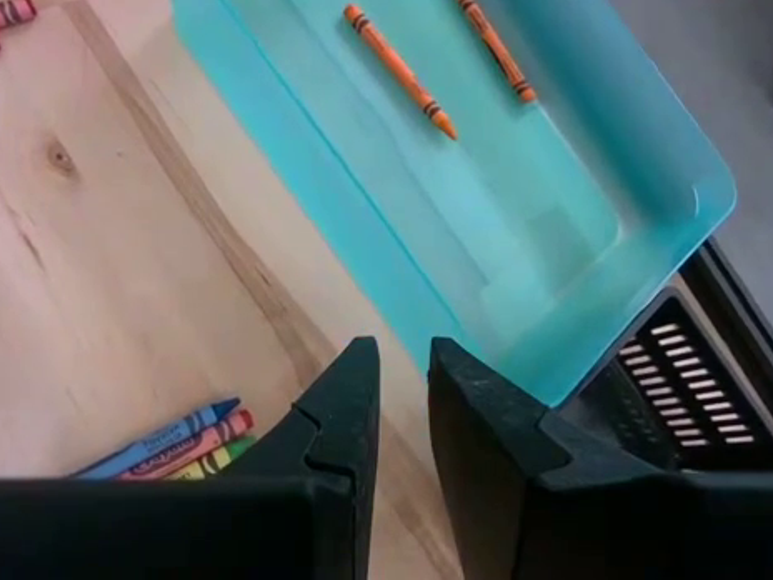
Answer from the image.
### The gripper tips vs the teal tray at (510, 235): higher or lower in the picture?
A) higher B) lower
B)

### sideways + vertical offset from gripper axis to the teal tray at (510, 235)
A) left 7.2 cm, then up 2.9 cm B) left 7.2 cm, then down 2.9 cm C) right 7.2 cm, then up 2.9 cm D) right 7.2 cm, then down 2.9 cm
D)

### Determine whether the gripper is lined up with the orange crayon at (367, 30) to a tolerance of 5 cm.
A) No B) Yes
A)

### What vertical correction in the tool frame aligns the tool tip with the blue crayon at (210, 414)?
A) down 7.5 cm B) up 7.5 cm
A)

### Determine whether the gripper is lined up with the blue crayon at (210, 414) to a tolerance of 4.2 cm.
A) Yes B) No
B)

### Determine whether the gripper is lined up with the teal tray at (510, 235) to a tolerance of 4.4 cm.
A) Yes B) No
B)

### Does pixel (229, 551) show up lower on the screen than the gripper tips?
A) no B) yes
B)

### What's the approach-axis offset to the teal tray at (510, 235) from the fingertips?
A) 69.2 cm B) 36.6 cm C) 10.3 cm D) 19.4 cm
D)

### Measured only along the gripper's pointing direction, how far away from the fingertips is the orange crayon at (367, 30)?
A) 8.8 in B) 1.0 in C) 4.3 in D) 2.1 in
A)

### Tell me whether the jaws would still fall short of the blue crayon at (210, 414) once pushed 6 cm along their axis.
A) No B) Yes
B)

